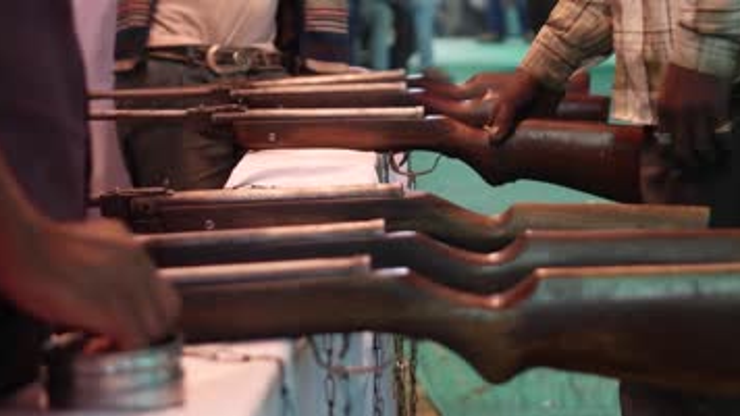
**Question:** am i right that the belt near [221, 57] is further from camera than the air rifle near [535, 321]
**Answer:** Yes

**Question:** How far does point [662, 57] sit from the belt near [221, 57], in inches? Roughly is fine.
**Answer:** 49 in

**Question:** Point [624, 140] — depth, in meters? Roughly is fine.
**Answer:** 3.06 m

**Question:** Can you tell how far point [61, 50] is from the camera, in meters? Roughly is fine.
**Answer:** 2.15 m

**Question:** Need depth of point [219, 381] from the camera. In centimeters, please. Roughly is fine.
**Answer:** 208 cm

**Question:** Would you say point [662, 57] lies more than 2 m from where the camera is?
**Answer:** Yes

